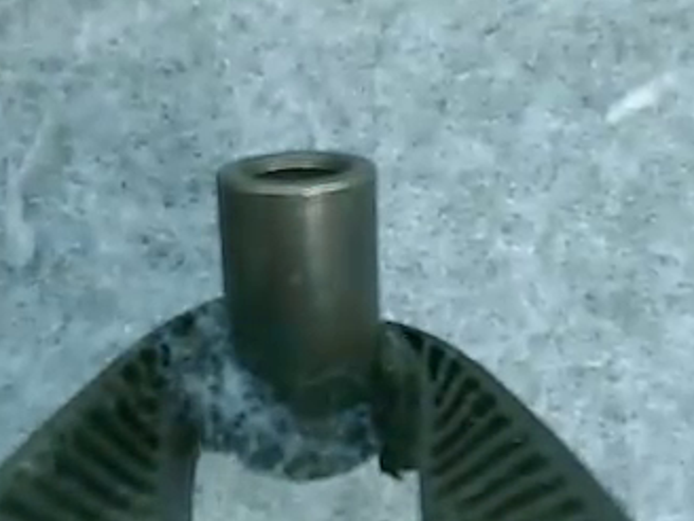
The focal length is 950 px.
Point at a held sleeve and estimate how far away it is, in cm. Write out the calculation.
Location: (293, 253)
Edge pixels: (224, 287), (378, 279)
Apparent span = sqrt((378 - 224)**2 + (287 - 279)**2) = 154 px
Physical span ~ 1.7 cm
Depth = focal length * physical span / apparent span = 950 * 1.7 / 154 = 10.5 cm
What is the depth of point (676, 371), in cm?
15.3
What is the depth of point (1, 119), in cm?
16.0
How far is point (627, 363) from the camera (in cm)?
15.3
